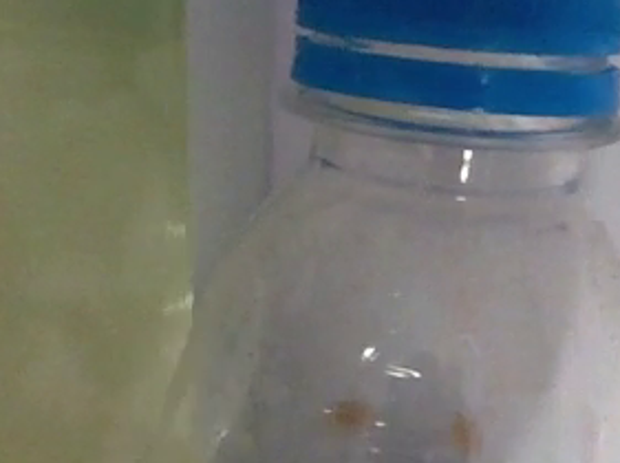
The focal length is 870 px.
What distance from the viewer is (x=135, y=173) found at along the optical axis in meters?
0.089

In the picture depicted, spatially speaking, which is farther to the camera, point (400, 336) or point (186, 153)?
point (186, 153)

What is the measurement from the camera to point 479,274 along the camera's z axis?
7.5cm

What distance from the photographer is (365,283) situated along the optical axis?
7.6 cm

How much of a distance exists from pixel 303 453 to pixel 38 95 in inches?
1.49

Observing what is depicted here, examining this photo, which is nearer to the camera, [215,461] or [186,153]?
[215,461]

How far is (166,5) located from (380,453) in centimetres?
4.8

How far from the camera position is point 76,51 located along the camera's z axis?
7.9cm

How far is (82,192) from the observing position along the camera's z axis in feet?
0.275

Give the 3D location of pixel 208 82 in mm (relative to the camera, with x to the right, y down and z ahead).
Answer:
(-11, -17, 101)

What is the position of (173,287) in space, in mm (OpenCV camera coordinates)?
(-16, 7, 100)

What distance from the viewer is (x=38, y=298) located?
82 millimetres

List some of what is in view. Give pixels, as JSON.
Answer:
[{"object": "clear blue-capped bottle", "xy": [411, 461]}]

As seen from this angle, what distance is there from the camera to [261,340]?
79 millimetres

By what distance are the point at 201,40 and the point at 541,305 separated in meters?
0.048

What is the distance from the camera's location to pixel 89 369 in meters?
0.090
